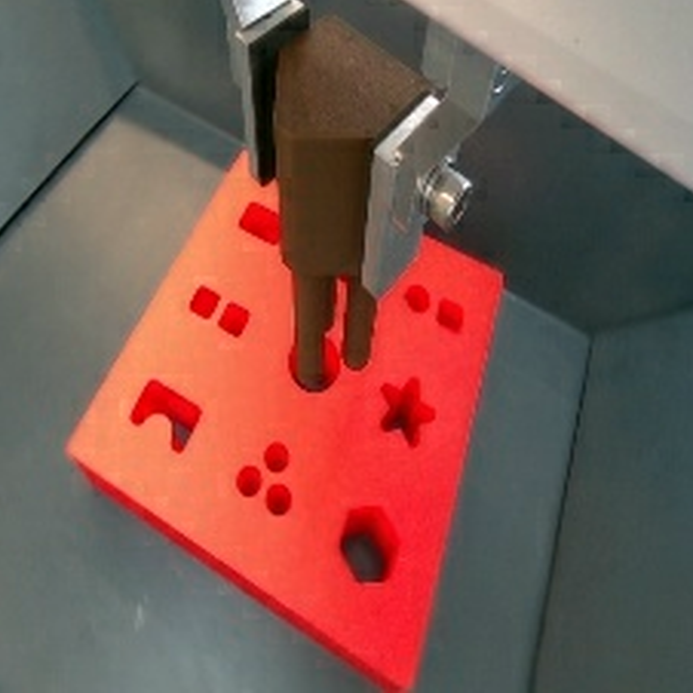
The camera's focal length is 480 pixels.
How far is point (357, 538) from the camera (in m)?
0.32
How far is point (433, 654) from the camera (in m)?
0.30
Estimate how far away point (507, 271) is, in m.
0.42
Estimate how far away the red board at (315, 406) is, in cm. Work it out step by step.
Actual span ≈ 22.7 cm
Edge pixels: (149, 309), (456, 489)
Apparent span = √((456 − 149)² + (489 − 309)²) = 356 px
Depth = focal length × actual span / apparent span = 480 × 22.7 / 356 = 30.6 cm
